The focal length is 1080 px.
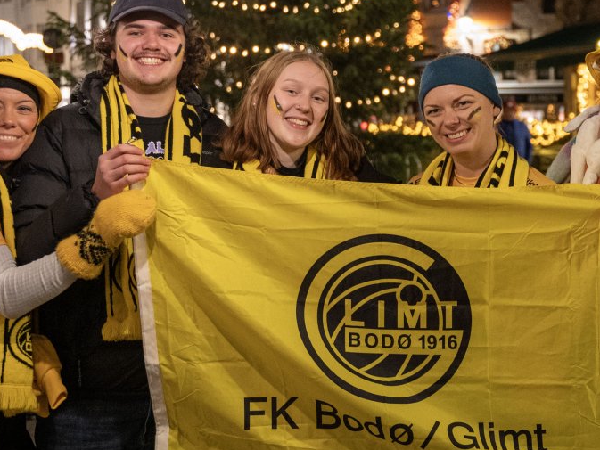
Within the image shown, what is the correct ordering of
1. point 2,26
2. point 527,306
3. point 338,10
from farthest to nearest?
point 2,26 > point 338,10 > point 527,306

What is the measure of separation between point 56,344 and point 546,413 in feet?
4.70

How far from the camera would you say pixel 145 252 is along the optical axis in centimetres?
326

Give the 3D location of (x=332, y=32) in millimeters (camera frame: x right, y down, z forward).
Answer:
(414, -2396, 13463)

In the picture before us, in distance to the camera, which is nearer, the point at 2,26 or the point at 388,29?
the point at 388,29

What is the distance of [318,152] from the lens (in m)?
3.46

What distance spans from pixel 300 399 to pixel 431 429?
15.9 inches

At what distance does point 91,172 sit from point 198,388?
0.71m

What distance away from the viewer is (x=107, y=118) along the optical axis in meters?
3.37

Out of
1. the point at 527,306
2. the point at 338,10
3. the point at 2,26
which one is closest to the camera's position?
the point at 527,306

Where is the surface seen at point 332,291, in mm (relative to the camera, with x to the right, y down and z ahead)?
(100, 198, 3223)

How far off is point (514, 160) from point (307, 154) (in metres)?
0.66

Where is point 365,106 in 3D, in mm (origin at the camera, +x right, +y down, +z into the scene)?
(849, -1524, 13869)

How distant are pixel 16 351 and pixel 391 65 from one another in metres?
11.1

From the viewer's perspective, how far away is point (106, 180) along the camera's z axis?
10.2 ft

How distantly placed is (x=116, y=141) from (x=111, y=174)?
27 cm

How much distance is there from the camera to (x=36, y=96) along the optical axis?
3.42 m

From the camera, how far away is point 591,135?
10.2ft

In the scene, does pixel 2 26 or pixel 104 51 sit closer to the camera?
pixel 104 51

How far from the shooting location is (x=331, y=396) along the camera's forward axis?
3.20 meters

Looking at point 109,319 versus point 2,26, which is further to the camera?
point 2,26

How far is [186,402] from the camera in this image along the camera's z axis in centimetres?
325

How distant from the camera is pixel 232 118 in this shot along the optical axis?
11.7ft
